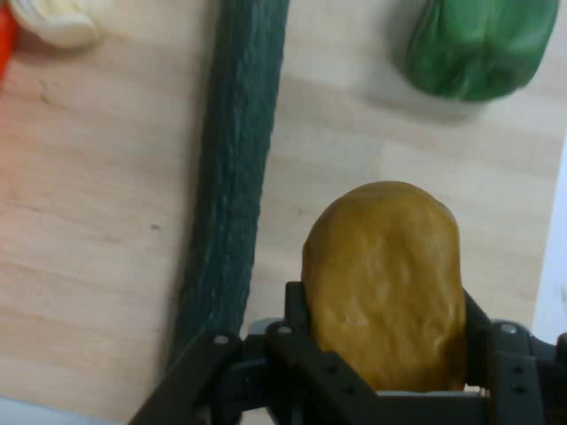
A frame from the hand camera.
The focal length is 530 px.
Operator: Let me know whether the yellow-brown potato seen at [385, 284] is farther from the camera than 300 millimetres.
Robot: no
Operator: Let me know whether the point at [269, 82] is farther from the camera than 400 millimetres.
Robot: no
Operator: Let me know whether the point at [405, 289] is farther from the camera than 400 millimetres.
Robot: no
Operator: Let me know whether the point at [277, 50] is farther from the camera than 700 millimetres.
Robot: no
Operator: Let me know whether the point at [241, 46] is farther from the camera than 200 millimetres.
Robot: yes
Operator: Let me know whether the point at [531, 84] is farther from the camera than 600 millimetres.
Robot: no
